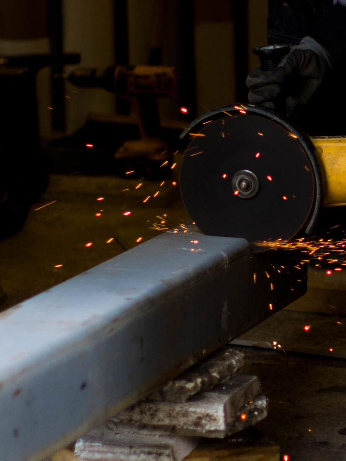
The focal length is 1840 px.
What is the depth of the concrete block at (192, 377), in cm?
276.2
